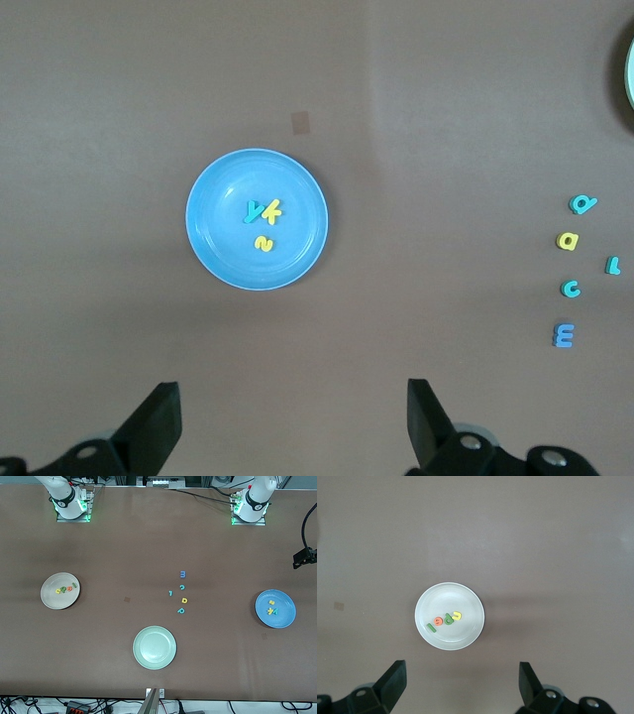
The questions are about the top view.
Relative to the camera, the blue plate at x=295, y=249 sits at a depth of fifty-five centimetres.
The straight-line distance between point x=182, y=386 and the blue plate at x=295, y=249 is twenty-eight centimetres.
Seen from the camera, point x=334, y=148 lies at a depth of fifty-four centimetres.
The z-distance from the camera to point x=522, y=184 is fifty-four centimetres.
